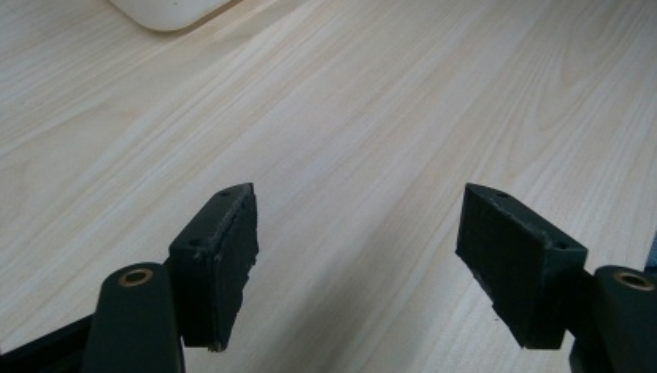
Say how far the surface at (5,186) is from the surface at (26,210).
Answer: 1.7 centimeters.
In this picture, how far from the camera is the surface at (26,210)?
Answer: 15.2 centimeters.
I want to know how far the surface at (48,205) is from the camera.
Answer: 15.3 centimeters.
